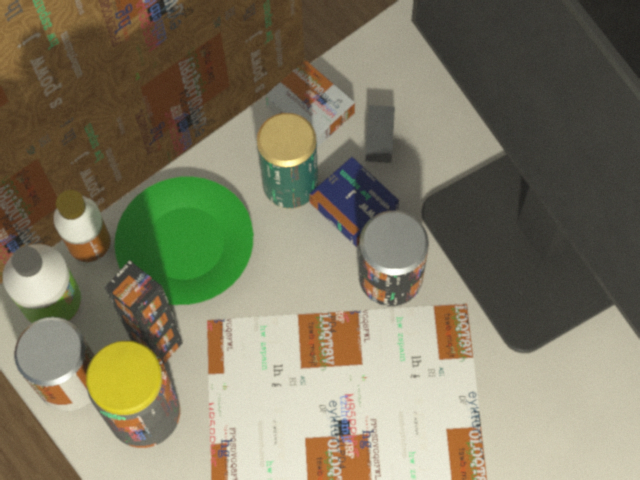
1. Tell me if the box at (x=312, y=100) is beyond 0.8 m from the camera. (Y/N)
Y.
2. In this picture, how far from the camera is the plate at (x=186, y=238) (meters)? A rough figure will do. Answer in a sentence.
Measured from the camera, the plate at (x=186, y=238) is 1.4 m away.
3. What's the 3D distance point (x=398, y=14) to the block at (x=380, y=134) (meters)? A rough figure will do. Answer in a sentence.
Between point (x=398, y=14) and the block at (x=380, y=134), the distance is 0.2 m.
